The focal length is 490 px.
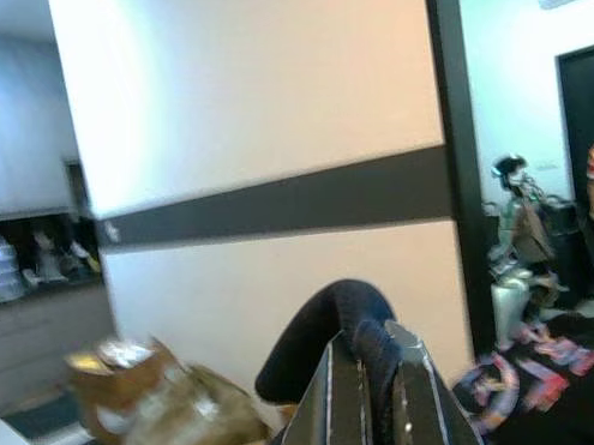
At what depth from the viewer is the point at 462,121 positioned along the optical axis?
3.735 feet

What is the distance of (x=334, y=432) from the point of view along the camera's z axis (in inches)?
2.71

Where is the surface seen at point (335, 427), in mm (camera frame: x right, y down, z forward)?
(6, 30, 70)

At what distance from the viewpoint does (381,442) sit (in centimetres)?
7.2

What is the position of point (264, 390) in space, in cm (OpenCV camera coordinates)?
(-0.9, 4.7, 13.7)

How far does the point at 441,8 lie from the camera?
1111mm

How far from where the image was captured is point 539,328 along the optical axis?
0.90 m

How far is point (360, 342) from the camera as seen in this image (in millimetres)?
86

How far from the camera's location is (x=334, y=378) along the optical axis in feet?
0.26

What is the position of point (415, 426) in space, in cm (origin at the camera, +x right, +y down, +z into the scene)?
(1.7, 2.9, 6.7)

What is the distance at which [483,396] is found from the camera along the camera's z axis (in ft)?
2.76

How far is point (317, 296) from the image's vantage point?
0.386 ft
